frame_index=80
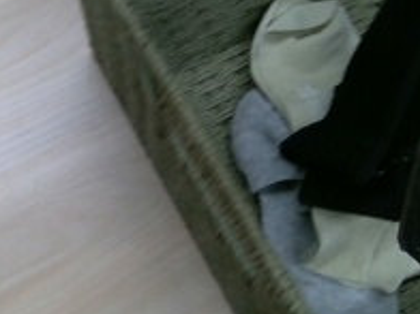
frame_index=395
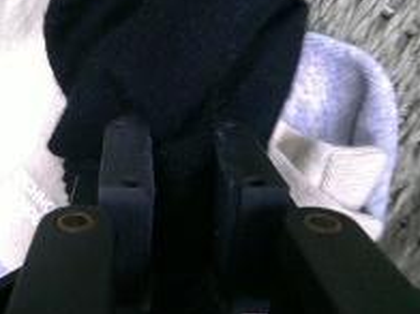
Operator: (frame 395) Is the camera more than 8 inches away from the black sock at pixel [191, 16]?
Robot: No.
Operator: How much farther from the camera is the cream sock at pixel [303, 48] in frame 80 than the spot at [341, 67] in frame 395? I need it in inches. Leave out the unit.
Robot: 6.3
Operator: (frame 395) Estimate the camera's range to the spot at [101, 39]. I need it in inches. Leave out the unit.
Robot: 3.8
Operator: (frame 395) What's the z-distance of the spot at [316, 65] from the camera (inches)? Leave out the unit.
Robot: 5.4
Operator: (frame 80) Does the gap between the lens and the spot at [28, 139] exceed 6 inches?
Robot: Yes.
